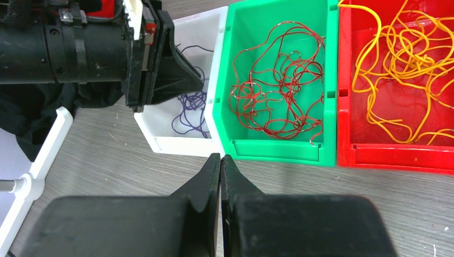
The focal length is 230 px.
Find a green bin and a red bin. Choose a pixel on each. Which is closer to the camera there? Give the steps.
Green bin: pixel (278, 150), depth ≈ 24.7 cm
Red bin: pixel (391, 155), depth ≈ 19.7 cm
Comparison: 19.7 < 24.7
Answer: red bin
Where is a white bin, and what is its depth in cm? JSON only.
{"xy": [176, 144], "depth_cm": 31.4}
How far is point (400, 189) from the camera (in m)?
0.223
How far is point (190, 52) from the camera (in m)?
0.383
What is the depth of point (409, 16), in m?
0.236
